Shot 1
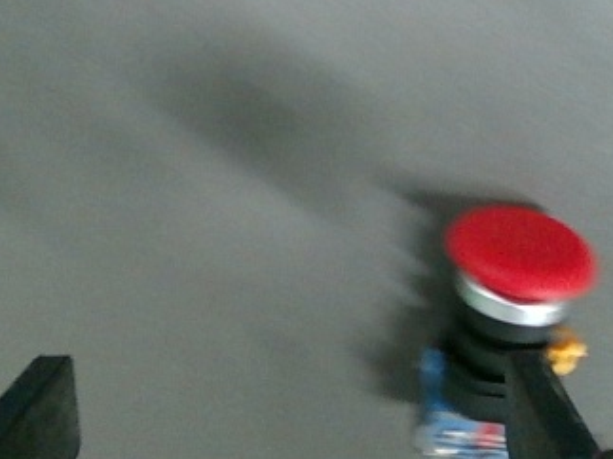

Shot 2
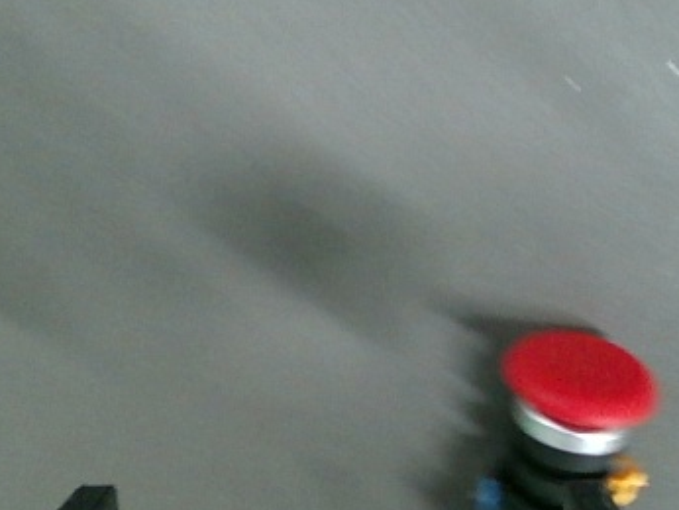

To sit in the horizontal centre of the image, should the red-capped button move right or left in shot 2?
left
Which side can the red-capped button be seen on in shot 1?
right
